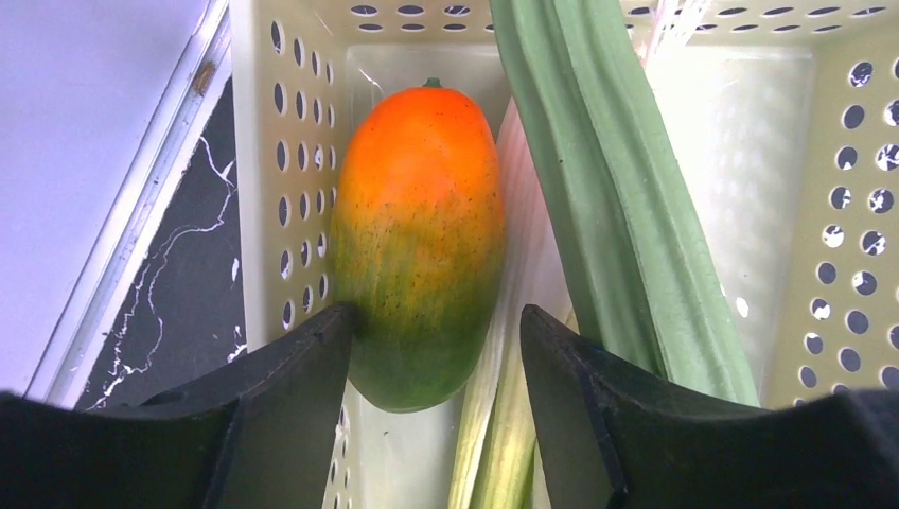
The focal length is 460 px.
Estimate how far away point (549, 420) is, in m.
0.111
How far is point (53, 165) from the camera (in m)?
0.176
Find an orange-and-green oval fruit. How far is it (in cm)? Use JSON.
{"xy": [417, 220], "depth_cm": 13.7}
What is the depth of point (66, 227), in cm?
19.3
